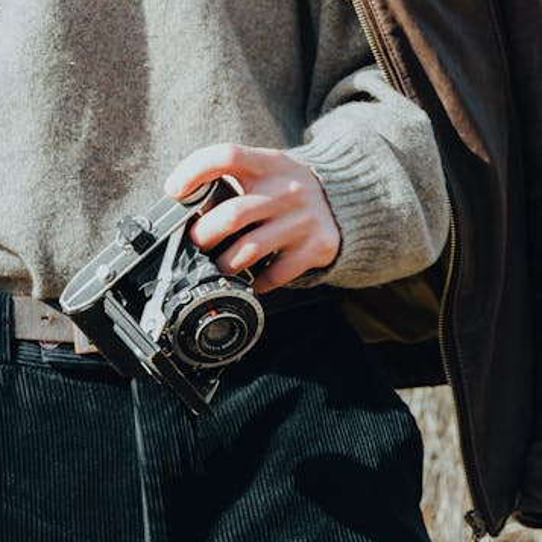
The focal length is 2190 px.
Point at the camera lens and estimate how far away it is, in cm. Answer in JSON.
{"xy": [213, 324], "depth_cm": 110.9}
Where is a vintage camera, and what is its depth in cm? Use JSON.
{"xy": [169, 299], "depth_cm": 111.2}
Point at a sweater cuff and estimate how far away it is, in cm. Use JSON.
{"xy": [352, 210], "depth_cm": 117.3}
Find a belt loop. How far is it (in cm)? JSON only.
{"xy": [2, 328], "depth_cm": 120.8}
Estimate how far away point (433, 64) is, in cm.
126.0
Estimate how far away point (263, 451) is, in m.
1.211
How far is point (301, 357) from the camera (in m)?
1.227
